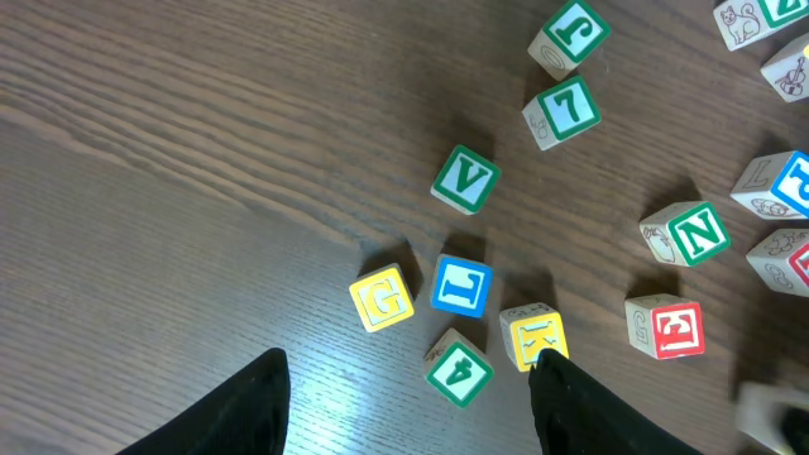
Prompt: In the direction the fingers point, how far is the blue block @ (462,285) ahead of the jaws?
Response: 12.7 cm or so.

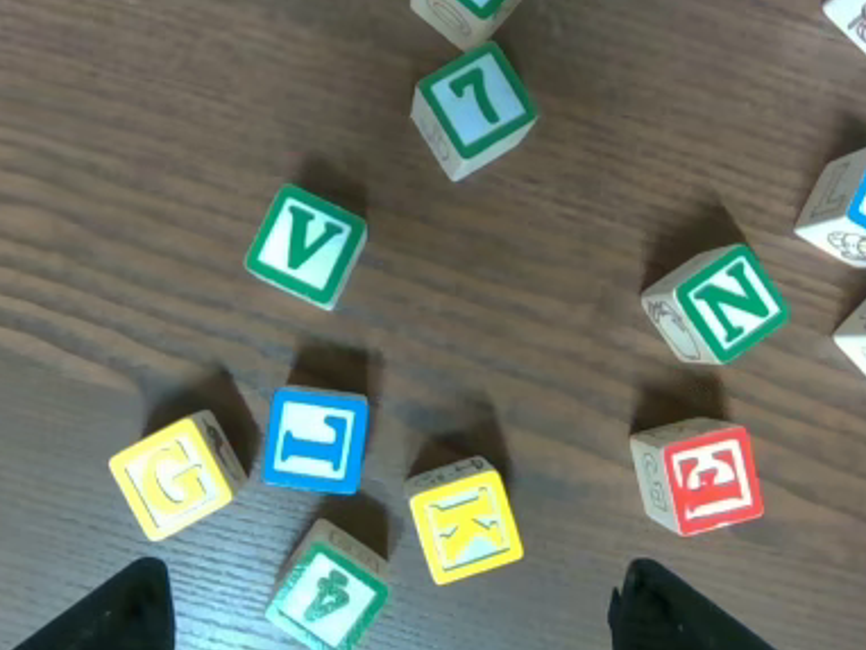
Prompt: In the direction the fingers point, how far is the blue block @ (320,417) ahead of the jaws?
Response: 12.7 cm or so.

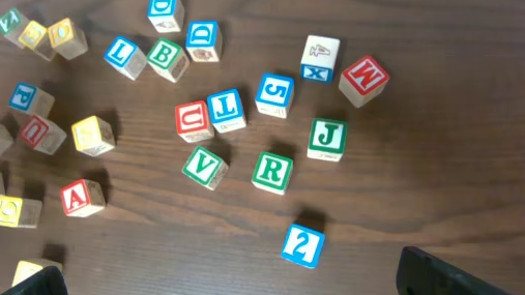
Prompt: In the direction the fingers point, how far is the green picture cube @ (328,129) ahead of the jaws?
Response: 20.9 cm or so.

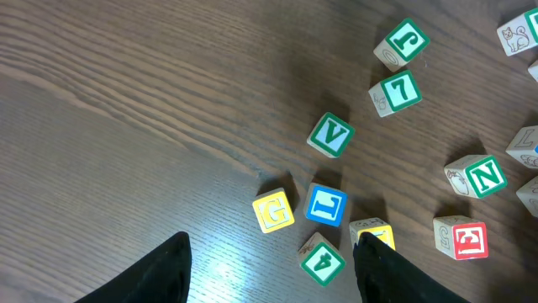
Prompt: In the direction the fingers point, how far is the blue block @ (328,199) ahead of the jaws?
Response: 12.6 cm or so.

